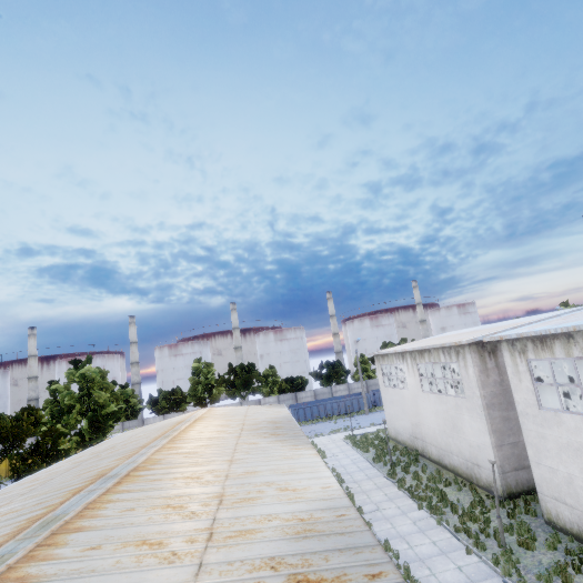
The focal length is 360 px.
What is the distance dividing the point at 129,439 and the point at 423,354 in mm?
19460

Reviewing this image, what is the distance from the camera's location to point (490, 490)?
18045mm

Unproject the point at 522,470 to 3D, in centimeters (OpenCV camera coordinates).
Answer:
(1187, 926, 1736)

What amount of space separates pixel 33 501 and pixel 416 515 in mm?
15998

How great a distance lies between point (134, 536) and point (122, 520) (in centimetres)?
106

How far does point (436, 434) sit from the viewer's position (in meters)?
23.3

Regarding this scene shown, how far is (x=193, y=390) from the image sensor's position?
56825mm

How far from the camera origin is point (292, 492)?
29.2ft

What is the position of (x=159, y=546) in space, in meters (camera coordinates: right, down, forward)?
(-2.36, 4.65, 6.50)

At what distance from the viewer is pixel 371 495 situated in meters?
20.6

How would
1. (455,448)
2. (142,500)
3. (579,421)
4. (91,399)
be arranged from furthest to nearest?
1. (91,399)
2. (455,448)
3. (579,421)
4. (142,500)

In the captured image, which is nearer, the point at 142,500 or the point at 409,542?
the point at 142,500

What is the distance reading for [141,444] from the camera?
56.5 feet

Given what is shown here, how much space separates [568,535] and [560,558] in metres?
1.66

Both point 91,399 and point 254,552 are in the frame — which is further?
point 91,399

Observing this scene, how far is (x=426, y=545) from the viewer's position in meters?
14.5

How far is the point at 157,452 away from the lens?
14.2 meters

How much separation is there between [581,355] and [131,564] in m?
14.3

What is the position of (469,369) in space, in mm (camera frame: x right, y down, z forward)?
(9731, 4349, 18719)

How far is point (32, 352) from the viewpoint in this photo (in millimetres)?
82952

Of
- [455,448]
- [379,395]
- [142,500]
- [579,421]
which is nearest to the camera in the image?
[142,500]

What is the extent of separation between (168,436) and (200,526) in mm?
11460
